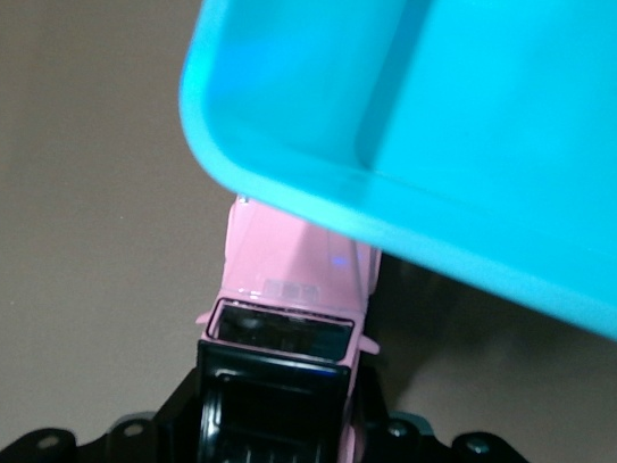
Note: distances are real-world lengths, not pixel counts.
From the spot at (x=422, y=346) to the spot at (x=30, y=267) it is 0.172 metres.
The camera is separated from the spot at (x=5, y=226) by 0.198 metres.
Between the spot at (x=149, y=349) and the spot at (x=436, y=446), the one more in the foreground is the spot at (x=436, y=446).
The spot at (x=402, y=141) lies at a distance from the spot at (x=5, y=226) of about 0.178 metres.
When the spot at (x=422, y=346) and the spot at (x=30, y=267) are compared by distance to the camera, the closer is the spot at (x=422, y=346).
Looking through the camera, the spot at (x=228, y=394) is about 0.119 metres away.
